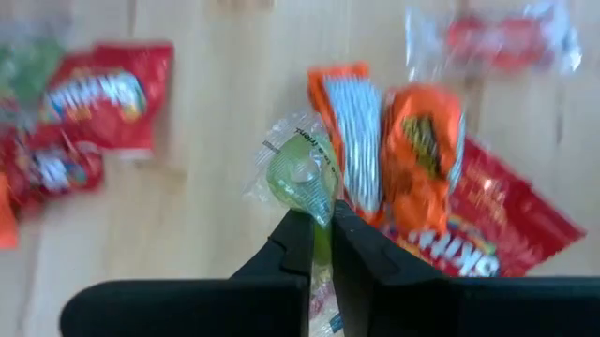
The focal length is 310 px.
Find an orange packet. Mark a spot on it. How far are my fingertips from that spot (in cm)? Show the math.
Where the fingertips would meet: pixel (328, 218), depth ≈ 10.9 cm
Orange packet: pixel (422, 116), depth ≈ 13.7 cm
Ahead = object depth - fingertip depth = 13.7 - 10.9 = 2.8 cm
Right of the fingertips ≈ 4.5 cm
Down from the fingertips ≈ -4.1 cm
Distance = √(ahead² + right² + down²) = √(2.8² + 4.5² + (-4.1)²) = 6.7 cm
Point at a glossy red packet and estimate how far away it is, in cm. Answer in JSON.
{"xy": [509, 230], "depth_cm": 13.6}
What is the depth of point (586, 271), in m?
0.136
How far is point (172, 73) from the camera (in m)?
0.177
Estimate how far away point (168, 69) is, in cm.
17.6
